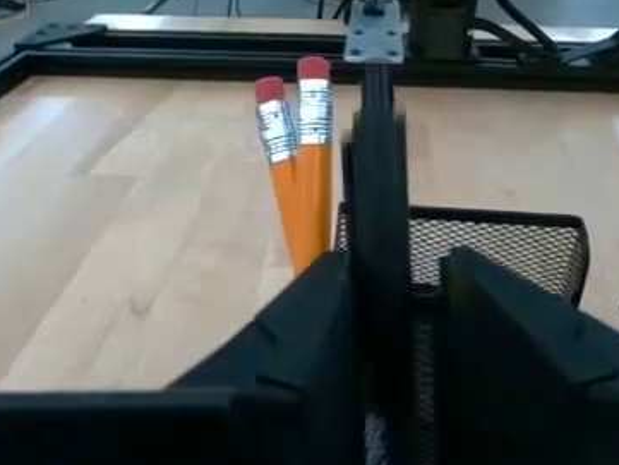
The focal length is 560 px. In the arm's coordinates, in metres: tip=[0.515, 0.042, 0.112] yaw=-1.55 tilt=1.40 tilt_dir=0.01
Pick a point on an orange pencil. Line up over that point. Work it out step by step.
Orange pencil: pixel (275, 117)
Spot straight below the gripper: (393, 266)
Error right in the picture ≈ -0.025 m
Error up in the picture ≈ 0.024 m
Picture right, in the arm's axes = (cos(yaw), sin(yaw)) = (cos(-1.55), sin(-1.55)) = (0.021, -1.000)
Picture up, in the arm's axes = (-sin(yaw), cos(yaw)) = (1.000, 0.021)
Move = error right * picture right + error up * picture up = -0.025 * (0.021, -1.000) + 0.024 * (1.000, 0.021) = (0.023, 0.026) m
New position = tip + move = (0.515, 0.042) + (0.023, 0.026) = (0.538, 0.068) m
Distance to move = sqrt(0.023^2 + 0.026^2) = 0.035 m
Already lined up (within 0.02 m)? 0.035 >= 0.02, so no
